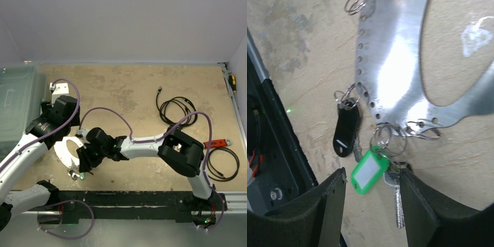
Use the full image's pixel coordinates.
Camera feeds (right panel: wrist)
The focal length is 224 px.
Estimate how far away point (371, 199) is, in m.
0.18
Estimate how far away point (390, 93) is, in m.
0.16
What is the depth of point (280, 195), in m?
0.24
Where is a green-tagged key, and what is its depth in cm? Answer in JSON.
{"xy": [368, 173], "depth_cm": 17.6}
